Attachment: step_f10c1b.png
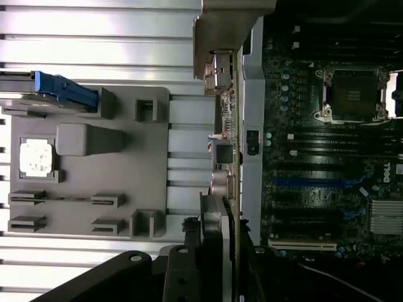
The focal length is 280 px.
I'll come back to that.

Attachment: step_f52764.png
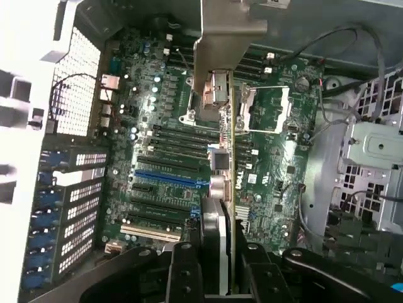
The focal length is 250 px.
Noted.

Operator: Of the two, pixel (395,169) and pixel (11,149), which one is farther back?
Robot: Pixel (11,149).
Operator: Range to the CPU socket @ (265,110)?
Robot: About 360 mm.
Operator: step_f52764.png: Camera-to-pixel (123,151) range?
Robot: About 363 mm.
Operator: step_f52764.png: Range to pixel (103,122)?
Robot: About 347 mm.
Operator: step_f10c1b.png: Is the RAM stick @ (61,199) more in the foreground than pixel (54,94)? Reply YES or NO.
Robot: NO.
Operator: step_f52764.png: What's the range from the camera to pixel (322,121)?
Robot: About 365 mm.
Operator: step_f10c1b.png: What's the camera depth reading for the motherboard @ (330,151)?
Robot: About 371 mm.
